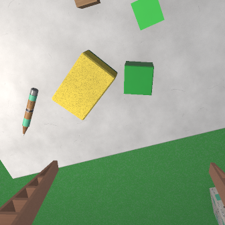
shift to point the jaws at the block at (138, 77) = right: 0.004 m; up: 0.018 m
the marker lateral offset from jaws = left: 0.186 m
the block at (138, 77) z-depth = 0.318 m
fingertip plane to the marker = 0.233 m
